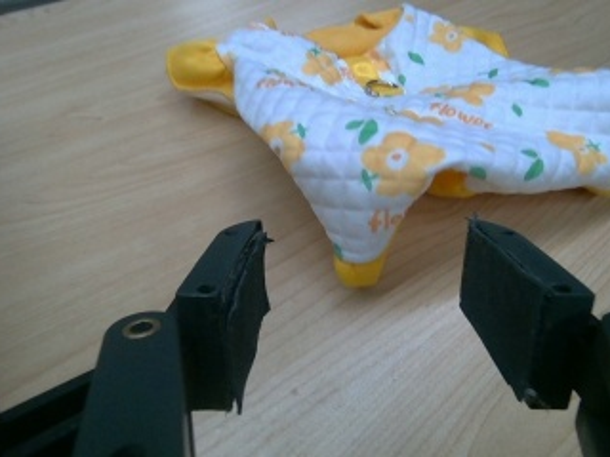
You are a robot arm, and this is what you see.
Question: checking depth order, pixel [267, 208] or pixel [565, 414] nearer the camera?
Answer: Pixel [565, 414].

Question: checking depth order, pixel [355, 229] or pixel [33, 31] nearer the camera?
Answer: Pixel [355, 229].

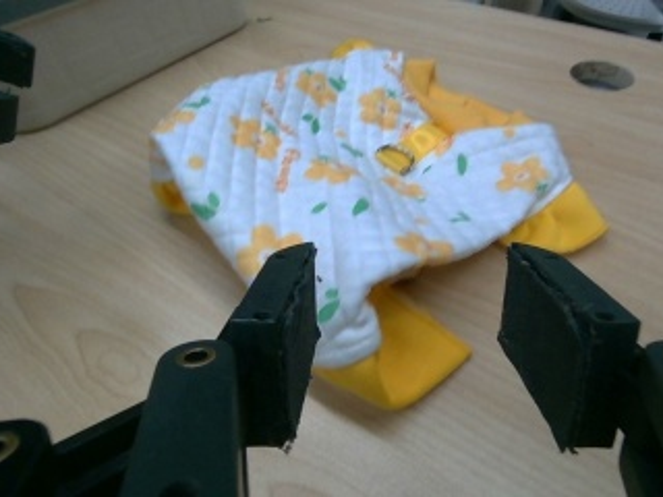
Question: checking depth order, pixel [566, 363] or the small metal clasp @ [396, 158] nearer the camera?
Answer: Pixel [566, 363].

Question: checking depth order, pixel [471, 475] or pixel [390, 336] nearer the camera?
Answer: Pixel [471, 475].

